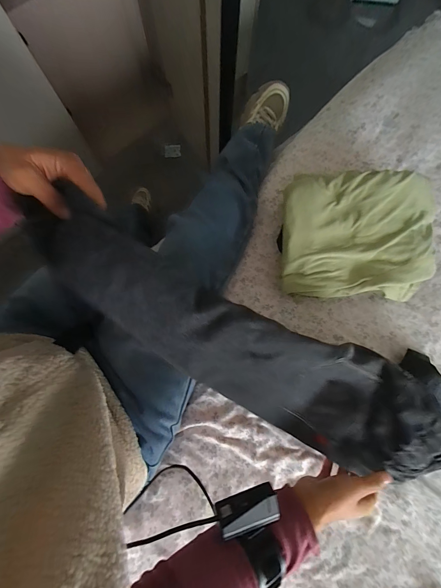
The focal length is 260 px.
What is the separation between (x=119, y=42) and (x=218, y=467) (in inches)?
45.15

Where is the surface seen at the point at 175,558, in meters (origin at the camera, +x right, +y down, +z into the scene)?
(-0.049, 0.288, 0.274)

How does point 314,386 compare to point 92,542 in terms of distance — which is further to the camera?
point 314,386

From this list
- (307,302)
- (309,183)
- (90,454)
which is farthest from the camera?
(307,302)

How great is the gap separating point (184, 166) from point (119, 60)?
1.361 feet

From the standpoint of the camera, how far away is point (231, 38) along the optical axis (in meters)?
0.578

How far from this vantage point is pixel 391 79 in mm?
564

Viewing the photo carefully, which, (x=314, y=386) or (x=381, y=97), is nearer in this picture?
(x=314, y=386)

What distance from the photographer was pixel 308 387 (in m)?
0.353

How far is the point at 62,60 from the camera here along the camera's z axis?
2.783ft

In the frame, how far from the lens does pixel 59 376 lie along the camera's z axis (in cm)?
24.4

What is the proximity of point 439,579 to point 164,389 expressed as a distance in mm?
538

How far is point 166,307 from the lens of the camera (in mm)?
256

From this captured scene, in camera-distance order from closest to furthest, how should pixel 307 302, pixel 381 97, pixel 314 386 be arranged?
pixel 314 386 → pixel 307 302 → pixel 381 97

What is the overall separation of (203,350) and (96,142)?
1187mm

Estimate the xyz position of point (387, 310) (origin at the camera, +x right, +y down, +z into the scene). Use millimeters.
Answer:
(320, 33, 488)

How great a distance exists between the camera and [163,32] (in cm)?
72.0

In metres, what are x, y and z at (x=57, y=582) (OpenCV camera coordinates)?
(-0.086, 0.153, 0.133)

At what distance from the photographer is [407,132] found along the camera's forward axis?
53.7 cm

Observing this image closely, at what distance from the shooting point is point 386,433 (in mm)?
356

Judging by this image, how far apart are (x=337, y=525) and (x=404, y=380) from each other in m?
0.286

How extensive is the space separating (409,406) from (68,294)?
0.589m

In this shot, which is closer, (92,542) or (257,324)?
(92,542)
